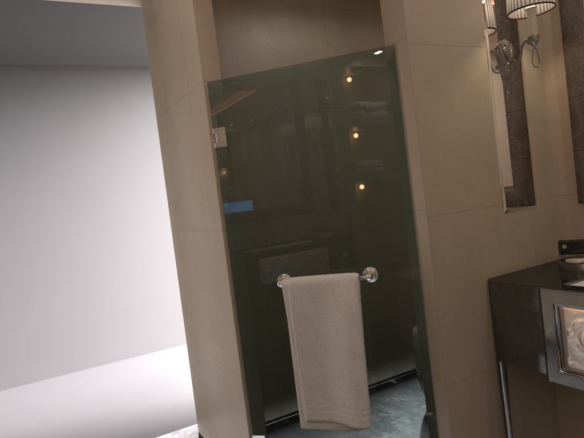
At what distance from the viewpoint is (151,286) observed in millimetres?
4722

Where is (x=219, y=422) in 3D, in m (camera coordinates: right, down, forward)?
(-0.36, 1.02, 2.54)

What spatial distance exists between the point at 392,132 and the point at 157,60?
3157 mm

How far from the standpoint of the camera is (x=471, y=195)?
1.99 meters

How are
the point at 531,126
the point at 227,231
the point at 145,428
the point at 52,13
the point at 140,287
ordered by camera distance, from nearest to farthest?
the point at 531,126
the point at 145,428
the point at 52,13
the point at 140,287
the point at 227,231

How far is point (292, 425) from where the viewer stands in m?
4.90

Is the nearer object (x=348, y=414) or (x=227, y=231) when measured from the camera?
(x=348, y=414)

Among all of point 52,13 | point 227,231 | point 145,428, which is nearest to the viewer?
point 145,428

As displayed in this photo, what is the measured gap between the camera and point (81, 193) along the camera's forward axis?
445 cm

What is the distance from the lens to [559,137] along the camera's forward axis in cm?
219

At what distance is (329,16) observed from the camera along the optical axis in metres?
3.20

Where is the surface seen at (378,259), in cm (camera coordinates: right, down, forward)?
(88, 41, 512)

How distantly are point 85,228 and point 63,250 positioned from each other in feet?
0.86

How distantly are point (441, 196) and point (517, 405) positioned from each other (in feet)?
3.10

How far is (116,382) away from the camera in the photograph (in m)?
3.96

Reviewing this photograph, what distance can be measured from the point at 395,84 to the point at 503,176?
2.76 metres

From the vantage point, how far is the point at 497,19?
81.5 inches

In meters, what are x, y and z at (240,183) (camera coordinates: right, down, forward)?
(-0.57, -0.39, 5.55)

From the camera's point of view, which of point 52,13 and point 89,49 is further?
point 89,49

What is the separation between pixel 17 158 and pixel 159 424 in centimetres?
256

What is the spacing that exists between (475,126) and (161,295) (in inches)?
140

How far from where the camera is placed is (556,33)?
2.15 metres

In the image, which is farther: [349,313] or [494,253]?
[494,253]
